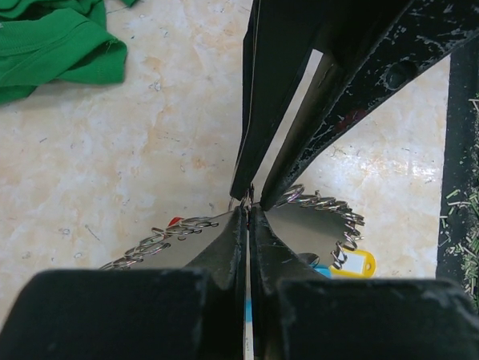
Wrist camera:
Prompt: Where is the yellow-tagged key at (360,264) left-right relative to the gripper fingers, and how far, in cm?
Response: Right: 8.7 cm.

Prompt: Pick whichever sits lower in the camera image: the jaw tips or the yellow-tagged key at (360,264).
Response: The yellow-tagged key at (360,264).

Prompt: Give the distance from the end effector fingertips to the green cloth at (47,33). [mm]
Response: 249 mm.

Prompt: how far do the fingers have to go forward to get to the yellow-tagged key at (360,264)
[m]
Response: 0.024 m.

